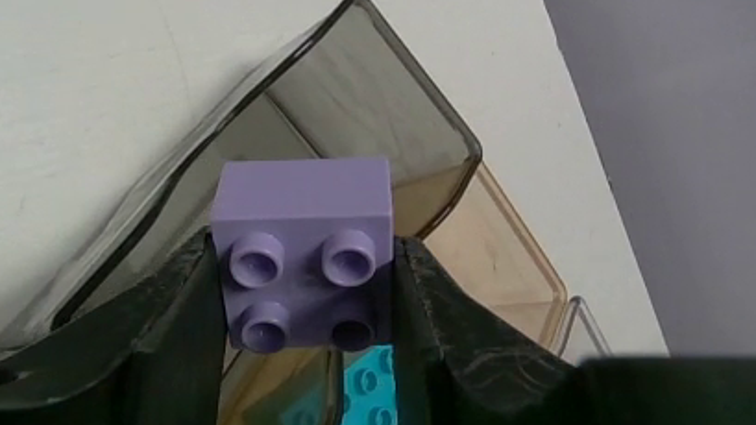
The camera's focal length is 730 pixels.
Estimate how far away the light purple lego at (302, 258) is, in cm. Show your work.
Physical size ≈ 3.5 cm
Endpoints: (300, 160), (304, 343)
Size in the image = √((304 - 300)² + (343 - 160)²) = 183 px
Depth = focal length × physical size / size in the image = 730 × 3.5 / 183 = 14.0 cm
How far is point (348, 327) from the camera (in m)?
0.141
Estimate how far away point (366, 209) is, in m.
0.128
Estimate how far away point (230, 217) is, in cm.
12.9
